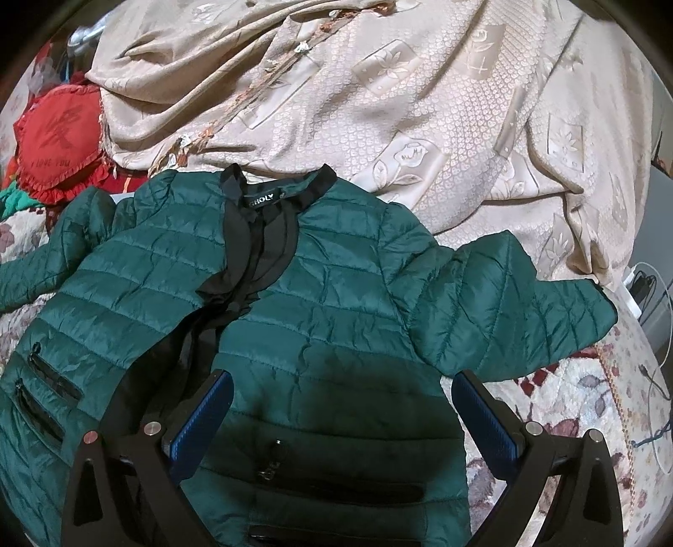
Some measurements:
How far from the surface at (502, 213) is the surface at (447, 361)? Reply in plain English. My estimate is 283 millimeters.
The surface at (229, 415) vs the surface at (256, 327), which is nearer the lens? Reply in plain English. The surface at (229, 415), it seems.
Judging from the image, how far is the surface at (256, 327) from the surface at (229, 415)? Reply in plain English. About 92 millimeters, straight-line.
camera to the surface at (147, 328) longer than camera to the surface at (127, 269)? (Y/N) N
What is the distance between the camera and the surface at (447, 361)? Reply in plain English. Looks like 238 millimeters.
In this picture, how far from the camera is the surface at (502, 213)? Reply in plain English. It's about 351 millimeters away.
